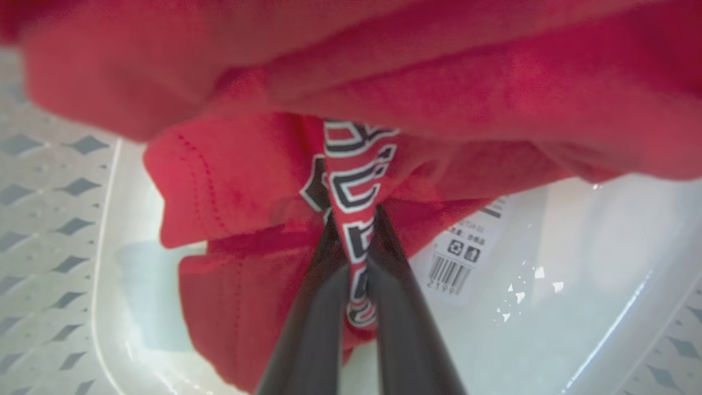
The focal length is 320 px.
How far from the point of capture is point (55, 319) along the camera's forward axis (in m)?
0.101

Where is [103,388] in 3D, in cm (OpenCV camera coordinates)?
(-8.4, 6.6, 10.8)

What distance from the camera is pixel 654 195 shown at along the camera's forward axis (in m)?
0.101

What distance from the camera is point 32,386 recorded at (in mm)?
92

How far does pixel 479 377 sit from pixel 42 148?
159 mm

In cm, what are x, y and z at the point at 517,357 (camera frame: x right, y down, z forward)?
(6.4, 6.1, 11.7)

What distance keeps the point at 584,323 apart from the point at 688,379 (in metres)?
0.031

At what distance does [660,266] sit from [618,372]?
0.129 feet

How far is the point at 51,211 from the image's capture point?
0.305 feet

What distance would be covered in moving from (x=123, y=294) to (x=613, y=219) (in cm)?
18.0

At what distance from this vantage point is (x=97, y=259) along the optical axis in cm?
11.1

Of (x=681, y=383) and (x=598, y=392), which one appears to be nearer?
(x=681, y=383)

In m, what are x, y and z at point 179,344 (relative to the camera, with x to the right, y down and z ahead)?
(-0.068, 0.059, 0.128)

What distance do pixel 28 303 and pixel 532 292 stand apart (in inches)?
6.44

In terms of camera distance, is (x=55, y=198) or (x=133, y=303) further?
(x=133, y=303)

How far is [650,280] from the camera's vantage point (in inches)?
4.03

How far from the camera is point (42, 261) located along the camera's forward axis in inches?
3.70

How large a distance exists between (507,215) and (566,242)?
0.025 m

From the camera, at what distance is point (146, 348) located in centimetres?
12.2

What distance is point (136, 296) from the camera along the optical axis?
12.1 cm

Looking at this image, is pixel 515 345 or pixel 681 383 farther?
pixel 515 345
